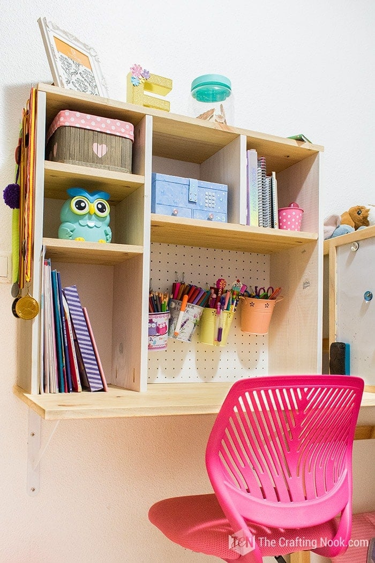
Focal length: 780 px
From the image, estimate how long the pink polka dot lid at (91, 124) really is. Measure in m.
Roughly 0.20 metres
What is the longest measurement of the teal plastic lid at (211, 88)? Measure in m.
Roughly 0.11 metres
For a 0.071 metres opening, is the teal owl figurine narrow enough?
No
